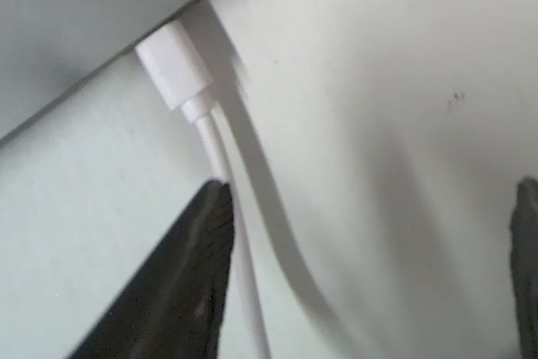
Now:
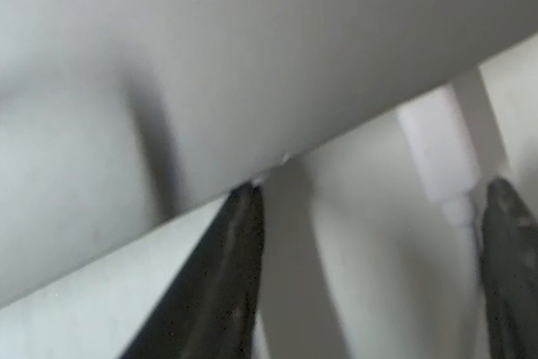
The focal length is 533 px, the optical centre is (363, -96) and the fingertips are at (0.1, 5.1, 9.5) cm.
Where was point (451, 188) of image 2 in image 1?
[185, 94]
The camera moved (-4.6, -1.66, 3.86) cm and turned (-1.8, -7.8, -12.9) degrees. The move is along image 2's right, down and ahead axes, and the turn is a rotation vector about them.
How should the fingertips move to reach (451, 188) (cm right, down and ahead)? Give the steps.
In image 1: (185, 94)
Lens distortion: small
Without the rotation = (185, 94) rotated by (1.8, 7.8, 12.9) degrees = (230, 34)
Disparity in x = 230 - 451 = -221 px
Pixels from centre = 230 - 363 = -133 px
Depth = (focal length * move right - pixels from centre * move ahead) / disparity = (533 * (-4.6) - (-133) * 3.86) / (-221) = (-2451.8 - (-513.38)) / (-221) = -1938.42 / (-221) = 8.8 cm
Right of the camera ~ 1.4 cm
Down from the camera ~ 4.4 cm
From the fingertips = (right, down, depth) - fingertips = (1.4, 4.4, 8.8) - (0.1, 5.1, 9.5) = (1.3, -0.7, -0.7) cm
Between the fingers? yes
